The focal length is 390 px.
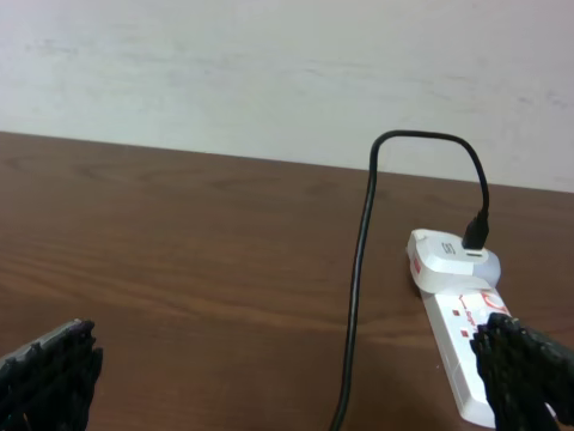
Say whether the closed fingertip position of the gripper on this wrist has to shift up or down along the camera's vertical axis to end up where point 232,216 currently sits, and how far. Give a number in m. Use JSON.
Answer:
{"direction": "up", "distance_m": 0.034}

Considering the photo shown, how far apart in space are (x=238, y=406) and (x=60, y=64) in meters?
0.583

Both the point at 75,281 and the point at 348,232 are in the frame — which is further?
the point at 348,232

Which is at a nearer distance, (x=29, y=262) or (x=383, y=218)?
(x=29, y=262)

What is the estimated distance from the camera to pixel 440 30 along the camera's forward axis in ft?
1.687

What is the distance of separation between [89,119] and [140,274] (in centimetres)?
39.1

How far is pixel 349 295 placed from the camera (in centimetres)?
34.4

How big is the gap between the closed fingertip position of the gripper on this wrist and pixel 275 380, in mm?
198

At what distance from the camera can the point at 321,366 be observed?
0.286 m

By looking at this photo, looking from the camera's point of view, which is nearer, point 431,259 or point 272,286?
point 431,259

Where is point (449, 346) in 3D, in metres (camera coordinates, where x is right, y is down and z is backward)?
(0.122, 0.098, -0.293)

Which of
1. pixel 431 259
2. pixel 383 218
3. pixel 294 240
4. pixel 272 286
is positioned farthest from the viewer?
pixel 383 218

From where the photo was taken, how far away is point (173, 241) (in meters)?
0.409

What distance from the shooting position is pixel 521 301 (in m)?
0.357

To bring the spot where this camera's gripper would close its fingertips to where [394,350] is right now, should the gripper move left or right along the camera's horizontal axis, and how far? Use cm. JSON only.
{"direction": "right", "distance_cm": 8.5}

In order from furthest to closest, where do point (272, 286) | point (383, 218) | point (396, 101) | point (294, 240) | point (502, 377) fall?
point (396, 101) > point (383, 218) > point (294, 240) > point (272, 286) > point (502, 377)

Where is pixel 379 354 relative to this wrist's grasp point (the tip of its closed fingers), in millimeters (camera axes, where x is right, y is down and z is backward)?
(73, 72, -203)

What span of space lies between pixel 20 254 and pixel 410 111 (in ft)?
1.717

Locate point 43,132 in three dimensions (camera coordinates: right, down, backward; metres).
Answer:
(-0.417, -0.142, -0.650)

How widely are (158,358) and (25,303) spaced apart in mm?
136

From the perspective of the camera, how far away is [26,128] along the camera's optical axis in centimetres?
64.9

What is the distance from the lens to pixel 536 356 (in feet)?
0.245

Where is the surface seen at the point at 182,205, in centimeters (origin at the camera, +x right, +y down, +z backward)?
(-12.7, -1.2, -47.0)

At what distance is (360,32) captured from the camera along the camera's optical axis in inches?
20.65

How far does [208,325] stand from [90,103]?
47.6 cm

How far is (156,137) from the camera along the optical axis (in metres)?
0.633

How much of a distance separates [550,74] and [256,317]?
1.691 feet
